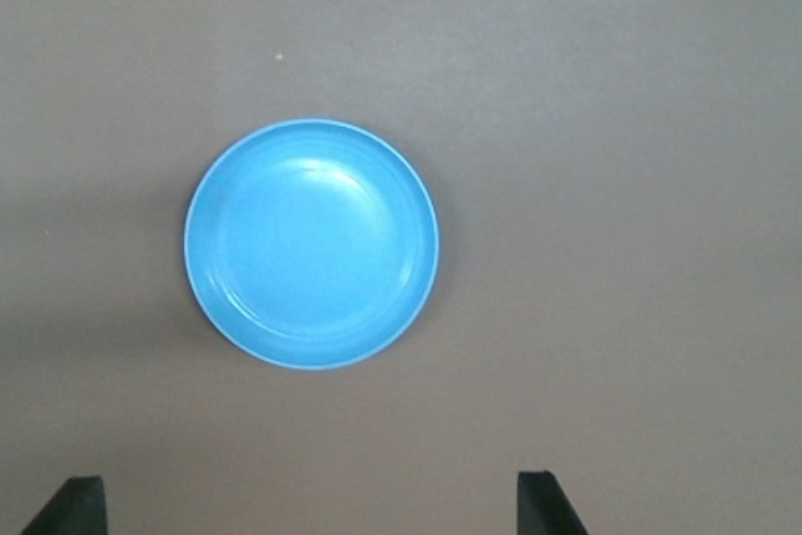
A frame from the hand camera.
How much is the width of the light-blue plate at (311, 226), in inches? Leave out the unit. 7.9
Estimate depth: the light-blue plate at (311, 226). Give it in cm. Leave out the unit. 56.5
